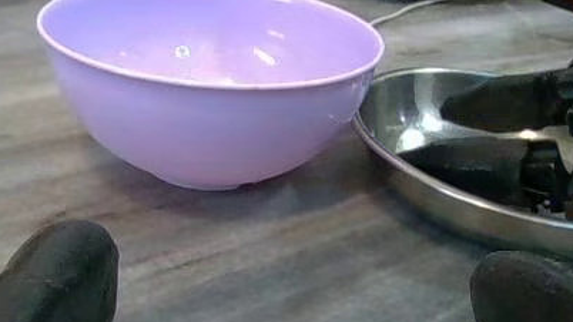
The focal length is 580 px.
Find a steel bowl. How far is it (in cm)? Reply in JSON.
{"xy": [396, 120], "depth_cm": 30.8}
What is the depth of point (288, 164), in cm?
23.2
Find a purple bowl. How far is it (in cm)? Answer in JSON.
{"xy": [220, 110], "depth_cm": 19.3}
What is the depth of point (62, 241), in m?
0.087
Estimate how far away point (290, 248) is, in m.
0.225
